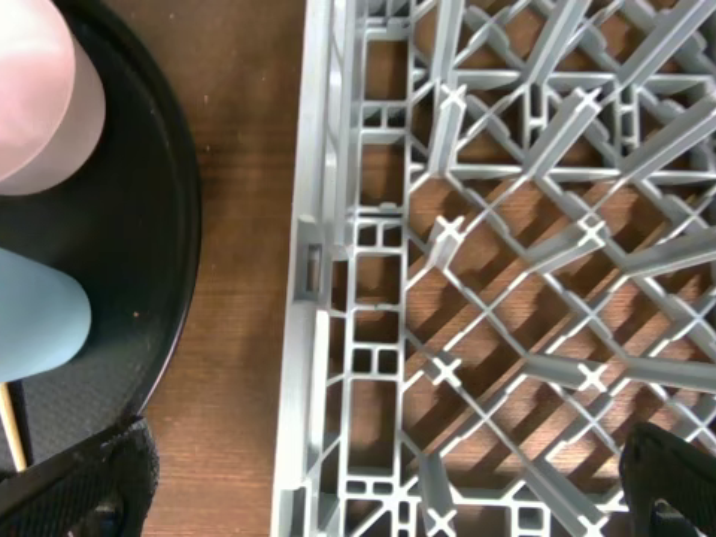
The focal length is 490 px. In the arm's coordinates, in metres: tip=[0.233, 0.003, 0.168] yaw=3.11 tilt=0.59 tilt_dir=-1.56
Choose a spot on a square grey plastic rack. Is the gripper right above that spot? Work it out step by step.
Square grey plastic rack: pixel (576, 240)
Where the gripper would land: (391, 383)
Gap right in the picture ~ 0.072 m
Gap up in the picture ~ 0.060 m
Picture right, in the arm's axes = (cos(yaw), sin(yaw)) = (cos(3.11), sin(3.11)) = (-1.000, 0.032)
Picture up, in the arm's axes = (-sin(yaw), cos(yaw)) = (-0.032, -1.000)
Move = gap right * picture right + gap up * picture up = 0.072 * (-1.000, 0.032) + 0.060 * (-0.032, -1.000) = (-0.074, -0.058) m
New position = tip + move = (0.233, 0.003) + (-0.074, -0.058) = (0.159, -0.055) m
Distance to move = sqrt((-0.074)**2 + (-0.058)**2) = 0.094 m
Lined up (within 0.02 m)? 0.094 >= 0.02, so no
